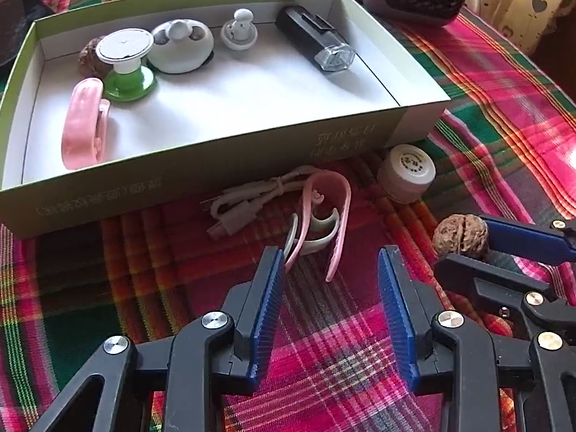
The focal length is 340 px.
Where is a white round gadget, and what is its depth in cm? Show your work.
Location: (408, 171)
Edge pixels: (386, 159), (426, 189)
Apparent size = √((426 − 386)² + (189 − 159)²) = 50 px
Real size ≈ 2.6 cm
Distance from the camera = focal length × real size ÷ apparent size = 340 × 2.6 ÷ 50 = 17.7 cm
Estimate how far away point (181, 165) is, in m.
0.124
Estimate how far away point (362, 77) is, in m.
0.235
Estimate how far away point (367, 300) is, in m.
0.137
